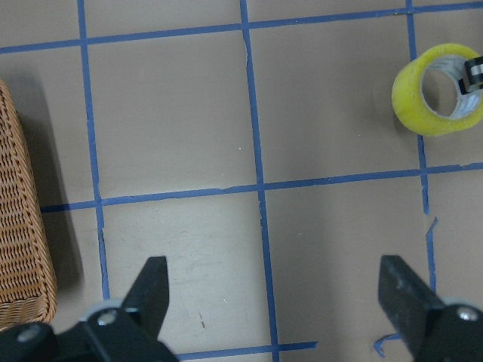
Distance between end-effector fingertips and the tape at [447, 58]?
[A] 232 mm
[B] 861 mm
[C] 447 mm
[D] 1658 mm
[C]
